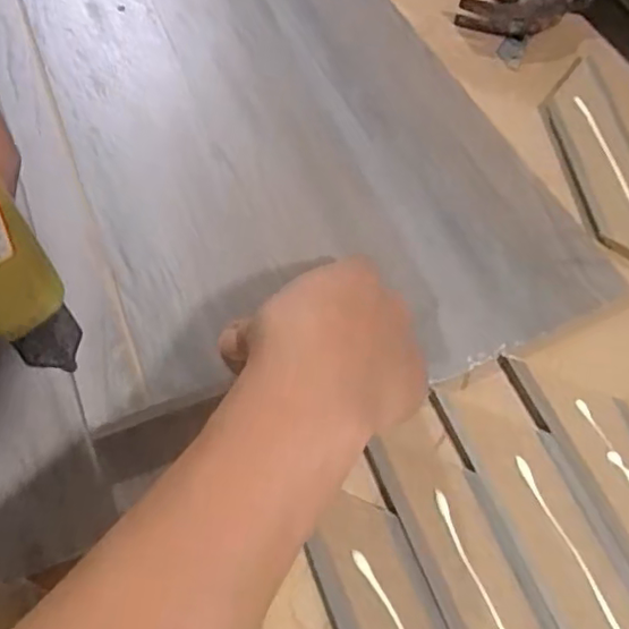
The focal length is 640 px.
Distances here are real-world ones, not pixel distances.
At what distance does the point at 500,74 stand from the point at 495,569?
33.9 centimetres

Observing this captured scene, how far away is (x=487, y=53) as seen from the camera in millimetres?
480

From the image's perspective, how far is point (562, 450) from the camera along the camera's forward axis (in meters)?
0.334

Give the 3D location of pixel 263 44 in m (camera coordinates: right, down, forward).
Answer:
(-0.037, -0.193, 0.461)

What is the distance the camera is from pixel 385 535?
0.310 metres

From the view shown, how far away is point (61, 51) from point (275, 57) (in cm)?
14.8

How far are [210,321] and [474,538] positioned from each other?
170 mm

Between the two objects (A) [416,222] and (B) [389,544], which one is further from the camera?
(A) [416,222]

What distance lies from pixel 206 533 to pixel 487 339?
22.4 cm

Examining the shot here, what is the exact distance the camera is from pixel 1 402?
333 millimetres

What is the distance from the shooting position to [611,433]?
0.338 m

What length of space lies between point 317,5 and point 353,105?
0.115m

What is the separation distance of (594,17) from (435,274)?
0.266 m

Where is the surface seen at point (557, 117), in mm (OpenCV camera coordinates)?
(165, -135, 450)

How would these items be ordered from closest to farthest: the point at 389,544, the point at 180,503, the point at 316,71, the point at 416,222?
1. the point at 180,503
2. the point at 389,544
3. the point at 416,222
4. the point at 316,71

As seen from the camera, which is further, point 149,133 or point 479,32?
point 479,32

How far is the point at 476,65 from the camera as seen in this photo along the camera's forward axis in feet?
1.561

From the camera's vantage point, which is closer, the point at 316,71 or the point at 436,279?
the point at 436,279

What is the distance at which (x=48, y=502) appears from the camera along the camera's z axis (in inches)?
12.38

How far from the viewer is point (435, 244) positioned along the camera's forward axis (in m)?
0.393

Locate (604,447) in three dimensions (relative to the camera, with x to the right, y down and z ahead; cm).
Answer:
(14.6, 6.7, 33.5)

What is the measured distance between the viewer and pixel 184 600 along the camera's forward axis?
0.583 ft

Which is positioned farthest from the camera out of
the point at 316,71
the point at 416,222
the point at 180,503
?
the point at 316,71
